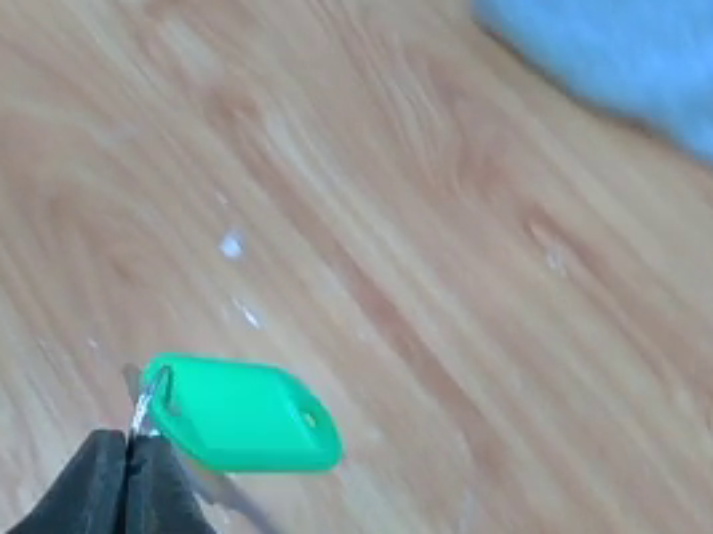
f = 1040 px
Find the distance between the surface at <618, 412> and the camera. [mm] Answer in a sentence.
The z-distance from the camera to the surface at <618, 412> is 502mm.
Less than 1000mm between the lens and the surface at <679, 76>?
Yes.
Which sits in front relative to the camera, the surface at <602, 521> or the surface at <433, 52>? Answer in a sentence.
Checking the surface at <602, 521> against the surface at <433, 52>, the one with less depth is the surface at <602, 521>.
